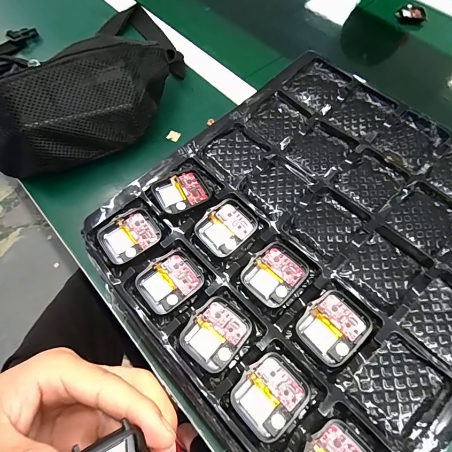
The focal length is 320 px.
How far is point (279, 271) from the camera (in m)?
0.226
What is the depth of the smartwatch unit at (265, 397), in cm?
19.6
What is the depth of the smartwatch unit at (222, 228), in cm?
24.9
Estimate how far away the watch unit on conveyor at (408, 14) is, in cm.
58.3
